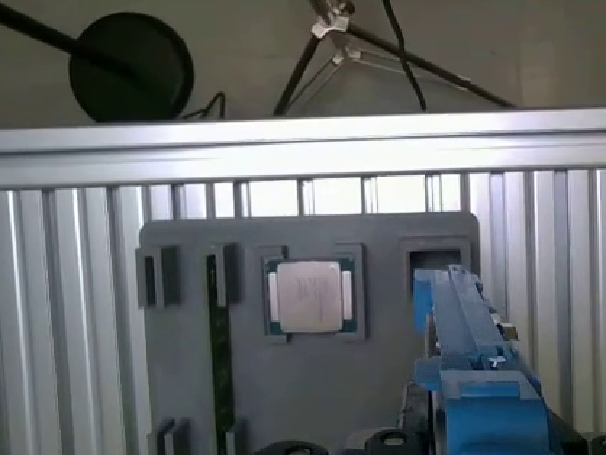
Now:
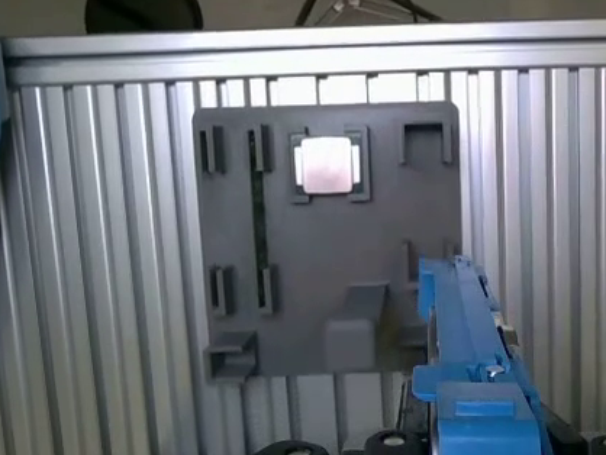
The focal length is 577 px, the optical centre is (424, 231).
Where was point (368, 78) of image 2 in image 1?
[364, 181]
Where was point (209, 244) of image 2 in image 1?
[157, 391]
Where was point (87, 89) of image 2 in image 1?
[8, 194]
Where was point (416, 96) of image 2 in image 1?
[425, 204]
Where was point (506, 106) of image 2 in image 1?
[538, 215]
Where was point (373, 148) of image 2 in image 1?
[370, 273]
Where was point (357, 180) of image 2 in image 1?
[348, 316]
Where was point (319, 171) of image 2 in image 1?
[300, 305]
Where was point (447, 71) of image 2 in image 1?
[464, 172]
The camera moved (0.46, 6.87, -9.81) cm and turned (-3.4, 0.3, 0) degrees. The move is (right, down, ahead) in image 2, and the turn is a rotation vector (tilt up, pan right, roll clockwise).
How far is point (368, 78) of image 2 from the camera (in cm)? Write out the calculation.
Match in image 1: (364, 181)
Lens distortion: small
Corrected for the turn = (364, 181) rotated by (3.4, -0.3, 0) degrees = (361, 146)
Disparity in y = 146 - 78 = 68 px
Pixels from centre = 146 - 231 = -85 px
Depth = (focal length * move down - pixels from centre * move ahead) / disparity = (577 * 6.87 - (-85) * (-9.81)) / 68 = (3963.99 - 833.85) / 68 = 3130.14 / 68 = 46.0 cm
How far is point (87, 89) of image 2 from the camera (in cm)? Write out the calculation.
Match in image 1: (8, 194)
Lens distortion: too large to triangulate
Depth ~ 44.6 cm
